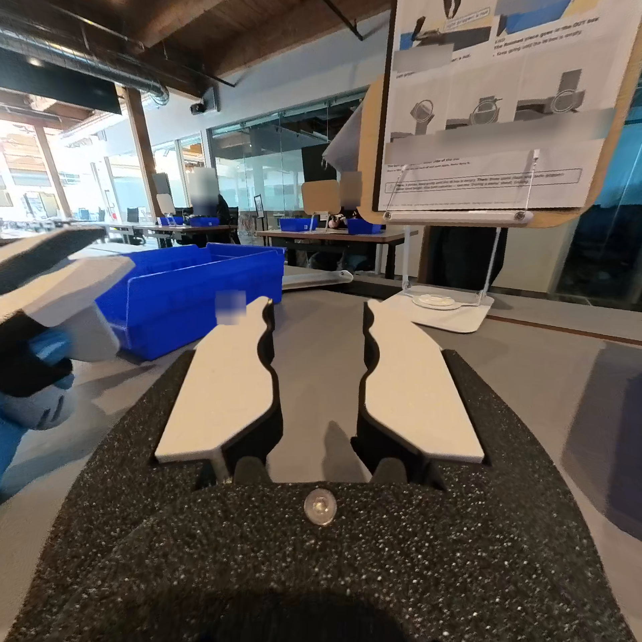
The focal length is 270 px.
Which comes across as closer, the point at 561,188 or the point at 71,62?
the point at 561,188

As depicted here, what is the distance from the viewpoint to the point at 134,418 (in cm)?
6.8

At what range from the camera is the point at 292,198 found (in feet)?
15.722

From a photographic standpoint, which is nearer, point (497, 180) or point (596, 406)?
point (596, 406)

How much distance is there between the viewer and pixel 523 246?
3.168 metres

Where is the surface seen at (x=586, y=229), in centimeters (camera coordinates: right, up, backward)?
(288.2, 98.7, -291.8)

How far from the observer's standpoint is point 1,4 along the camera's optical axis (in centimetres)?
297.4

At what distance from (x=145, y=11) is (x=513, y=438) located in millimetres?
5733

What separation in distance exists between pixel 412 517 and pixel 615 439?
10.81 inches

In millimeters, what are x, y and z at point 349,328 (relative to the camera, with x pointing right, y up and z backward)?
(44, -12, -413)

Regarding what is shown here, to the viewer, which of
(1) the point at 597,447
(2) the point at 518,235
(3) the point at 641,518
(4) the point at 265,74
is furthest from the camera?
(4) the point at 265,74

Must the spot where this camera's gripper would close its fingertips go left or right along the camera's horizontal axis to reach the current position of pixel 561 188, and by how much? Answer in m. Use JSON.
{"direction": "right", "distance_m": 0.316}

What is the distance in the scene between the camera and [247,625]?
36 mm

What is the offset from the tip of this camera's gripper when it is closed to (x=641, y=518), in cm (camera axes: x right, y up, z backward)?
(18.7, -12.5, -1.3)

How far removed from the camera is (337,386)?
27.8 centimetres

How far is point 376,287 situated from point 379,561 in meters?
0.608

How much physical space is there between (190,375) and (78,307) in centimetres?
11.9

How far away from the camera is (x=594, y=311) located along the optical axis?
1.546 feet

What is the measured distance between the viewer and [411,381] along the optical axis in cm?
7.9

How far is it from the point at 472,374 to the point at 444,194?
1.430 ft

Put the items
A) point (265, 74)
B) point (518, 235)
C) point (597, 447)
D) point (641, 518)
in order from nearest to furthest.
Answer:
1. point (641, 518)
2. point (597, 447)
3. point (518, 235)
4. point (265, 74)

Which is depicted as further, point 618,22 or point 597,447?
point 618,22

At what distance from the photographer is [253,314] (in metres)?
0.111

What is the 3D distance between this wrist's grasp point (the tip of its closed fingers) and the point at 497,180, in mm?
403

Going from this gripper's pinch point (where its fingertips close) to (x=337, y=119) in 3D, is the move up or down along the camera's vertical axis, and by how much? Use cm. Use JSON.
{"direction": "up", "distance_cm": 296.9}

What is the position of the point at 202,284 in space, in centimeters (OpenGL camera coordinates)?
(-15.8, 4.9, -35.7)

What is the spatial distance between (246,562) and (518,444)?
62mm
